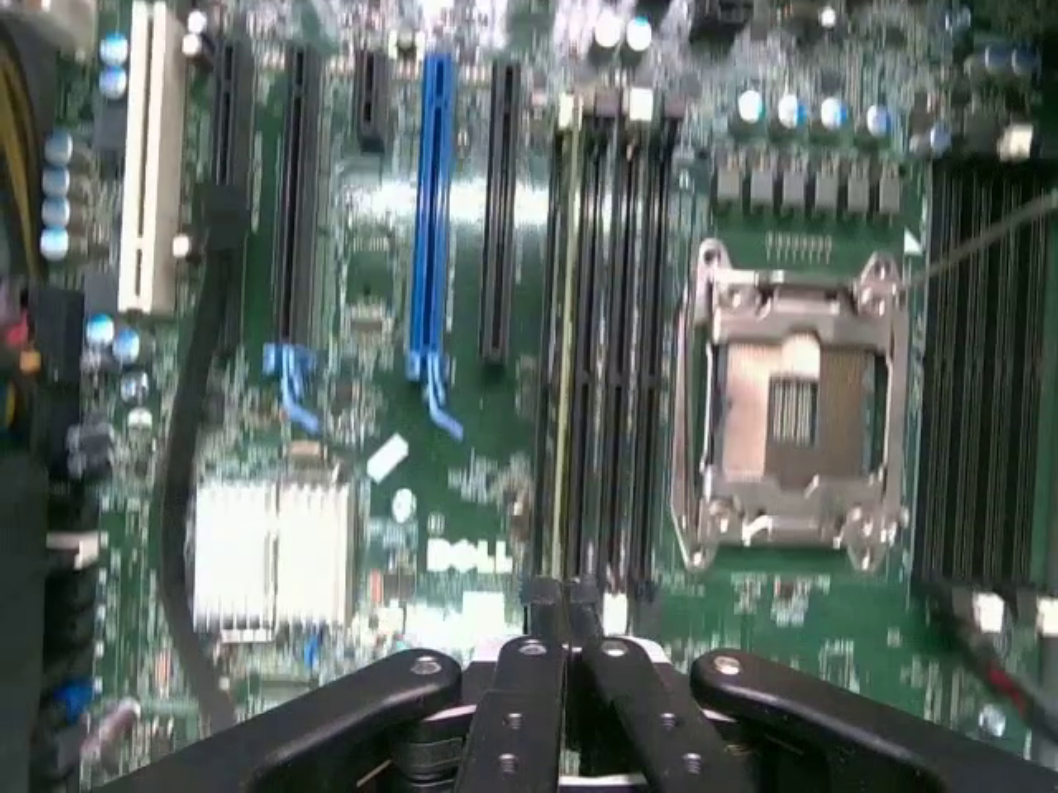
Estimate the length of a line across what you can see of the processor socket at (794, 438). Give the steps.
Physical span: about 8.5 cm
Opposite edges: (789, 546), (804, 275)
Span in pixels = sqrt((804 - 789)^2 + (546 - 275)^2) = 271 px
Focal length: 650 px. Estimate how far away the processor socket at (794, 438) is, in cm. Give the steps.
Distance = focal length * physical span / span in pixels = 650 * 8.5 / 271 = 20.4 cm
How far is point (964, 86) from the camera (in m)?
0.21
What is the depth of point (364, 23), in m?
0.20
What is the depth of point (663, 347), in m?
0.20
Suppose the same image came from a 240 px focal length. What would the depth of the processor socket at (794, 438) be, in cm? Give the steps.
Distance = focal length * physical span / span in pixels = 240 * 8.5 / 271 = 7.5 cm
